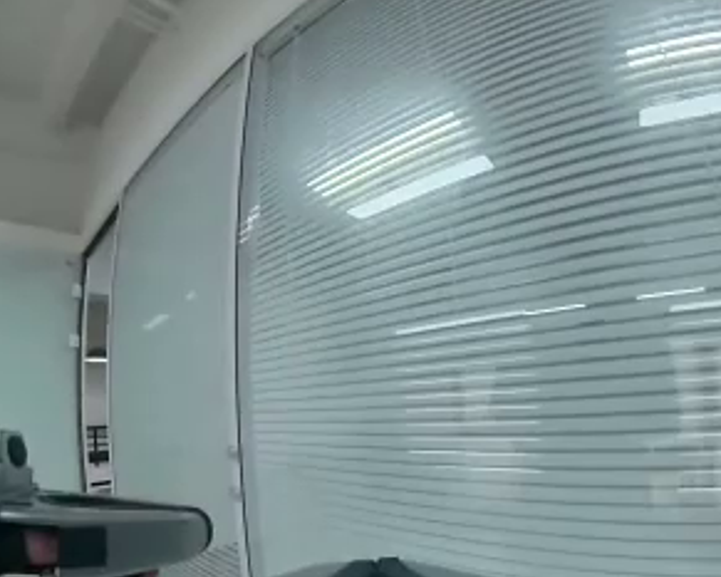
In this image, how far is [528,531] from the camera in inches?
15.85

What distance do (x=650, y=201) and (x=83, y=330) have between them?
9.114 ft

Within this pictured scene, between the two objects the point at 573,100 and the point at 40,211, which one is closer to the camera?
the point at 573,100

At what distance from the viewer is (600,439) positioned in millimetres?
383

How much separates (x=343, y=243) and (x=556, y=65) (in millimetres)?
471

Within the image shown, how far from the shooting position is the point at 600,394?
0.40 meters

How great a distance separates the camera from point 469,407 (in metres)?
0.50

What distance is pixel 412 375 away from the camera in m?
0.57

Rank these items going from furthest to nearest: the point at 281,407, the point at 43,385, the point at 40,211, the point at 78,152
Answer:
the point at 78,152 > the point at 40,211 > the point at 43,385 > the point at 281,407

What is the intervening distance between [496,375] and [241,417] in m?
0.61

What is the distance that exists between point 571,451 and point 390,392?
0.955ft

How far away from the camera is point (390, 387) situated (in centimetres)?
59.2

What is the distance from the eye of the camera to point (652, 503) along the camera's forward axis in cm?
32.2

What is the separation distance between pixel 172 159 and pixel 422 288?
4.276ft

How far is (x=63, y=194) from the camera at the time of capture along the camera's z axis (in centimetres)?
237.2

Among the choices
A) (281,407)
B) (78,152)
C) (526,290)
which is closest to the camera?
(526,290)

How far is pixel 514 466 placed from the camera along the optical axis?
1.449ft

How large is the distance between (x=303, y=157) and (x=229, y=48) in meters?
0.81

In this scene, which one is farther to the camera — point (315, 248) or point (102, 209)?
point (102, 209)

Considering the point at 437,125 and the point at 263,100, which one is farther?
the point at 263,100

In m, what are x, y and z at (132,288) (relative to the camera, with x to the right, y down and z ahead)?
(-0.952, -0.033, 1.464)

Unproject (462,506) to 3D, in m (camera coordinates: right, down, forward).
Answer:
(0.149, 0.311, 0.469)

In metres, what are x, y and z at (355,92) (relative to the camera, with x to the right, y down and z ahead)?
(-0.012, -0.426, 0.805)
